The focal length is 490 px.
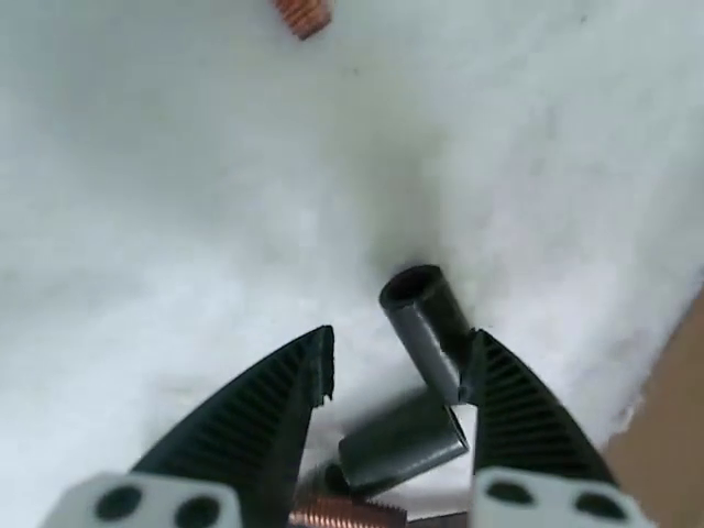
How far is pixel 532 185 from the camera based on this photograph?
5.22 inches

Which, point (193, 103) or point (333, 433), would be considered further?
point (333, 433)

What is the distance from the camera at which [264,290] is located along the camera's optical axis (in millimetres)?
138

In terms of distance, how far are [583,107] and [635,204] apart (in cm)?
3.2

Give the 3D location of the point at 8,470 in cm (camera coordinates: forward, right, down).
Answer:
(15.8, -11.3, 6.6)

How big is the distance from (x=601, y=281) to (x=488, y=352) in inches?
1.99

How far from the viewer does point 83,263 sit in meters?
0.130

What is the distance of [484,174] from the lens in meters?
0.130

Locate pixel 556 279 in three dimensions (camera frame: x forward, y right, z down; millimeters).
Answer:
(144, 57, 4)

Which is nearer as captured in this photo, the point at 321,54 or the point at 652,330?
the point at 321,54

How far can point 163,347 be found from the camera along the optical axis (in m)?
0.143

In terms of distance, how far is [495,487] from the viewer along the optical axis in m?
0.077

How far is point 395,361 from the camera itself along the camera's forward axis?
0.150 meters

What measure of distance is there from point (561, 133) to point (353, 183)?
55 mm

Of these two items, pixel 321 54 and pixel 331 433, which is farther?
pixel 331 433

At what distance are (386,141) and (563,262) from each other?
0.062m

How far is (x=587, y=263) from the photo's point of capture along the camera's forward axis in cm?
14.3

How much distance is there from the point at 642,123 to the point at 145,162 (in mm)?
126

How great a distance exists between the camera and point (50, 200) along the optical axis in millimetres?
123

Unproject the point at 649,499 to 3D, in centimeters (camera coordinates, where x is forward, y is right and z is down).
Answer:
(14.4, 8.4, 6.8)

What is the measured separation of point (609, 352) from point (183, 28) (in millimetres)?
149
